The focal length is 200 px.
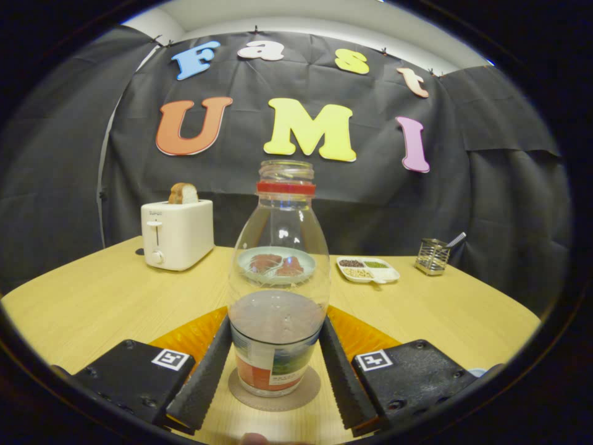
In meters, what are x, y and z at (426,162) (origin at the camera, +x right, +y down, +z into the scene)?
(0.612, -0.323, 0.762)

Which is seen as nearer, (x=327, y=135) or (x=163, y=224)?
(x=163, y=224)

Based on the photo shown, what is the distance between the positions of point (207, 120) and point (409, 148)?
2.768ft

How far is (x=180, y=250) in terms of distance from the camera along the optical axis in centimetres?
37.6

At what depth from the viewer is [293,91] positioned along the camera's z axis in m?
0.672

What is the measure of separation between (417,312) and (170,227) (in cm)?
52.1

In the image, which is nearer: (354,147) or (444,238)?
(354,147)

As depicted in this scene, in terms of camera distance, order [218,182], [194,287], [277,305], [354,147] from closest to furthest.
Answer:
1. [277,305]
2. [194,287]
3. [218,182]
4. [354,147]

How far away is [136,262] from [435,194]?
115.8cm

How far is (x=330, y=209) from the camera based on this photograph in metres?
0.710

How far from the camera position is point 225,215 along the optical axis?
0.655 metres

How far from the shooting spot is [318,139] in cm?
69.3

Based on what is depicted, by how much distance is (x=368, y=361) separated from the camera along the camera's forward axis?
6.3 centimetres

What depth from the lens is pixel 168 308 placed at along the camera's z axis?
0.241 metres

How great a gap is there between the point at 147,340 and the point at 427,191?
41.28 inches

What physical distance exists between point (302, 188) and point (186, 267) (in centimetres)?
39.8

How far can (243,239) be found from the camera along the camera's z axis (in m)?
0.103

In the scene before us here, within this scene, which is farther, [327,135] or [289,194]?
[327,135]

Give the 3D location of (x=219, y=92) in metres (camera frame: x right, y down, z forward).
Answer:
(-0.294, -0.622, 0.622)

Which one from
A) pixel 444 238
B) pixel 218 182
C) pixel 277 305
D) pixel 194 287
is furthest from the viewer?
pixel 444 238

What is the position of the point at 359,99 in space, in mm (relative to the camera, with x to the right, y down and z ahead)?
(297, -628, 716)

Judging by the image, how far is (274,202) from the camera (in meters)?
0.102

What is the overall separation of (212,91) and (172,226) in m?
0.692
